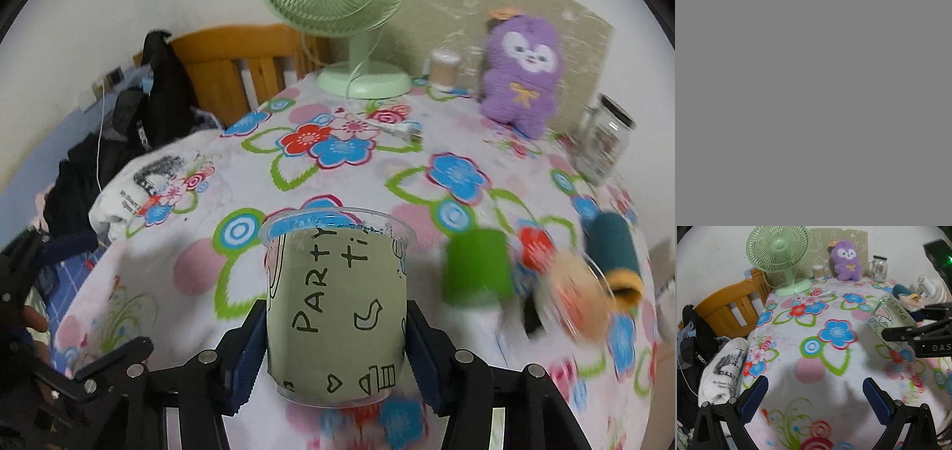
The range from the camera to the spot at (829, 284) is 18.0 inches.
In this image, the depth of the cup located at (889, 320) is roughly 5.1 inches.
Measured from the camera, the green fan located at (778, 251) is 10.5 inches away.
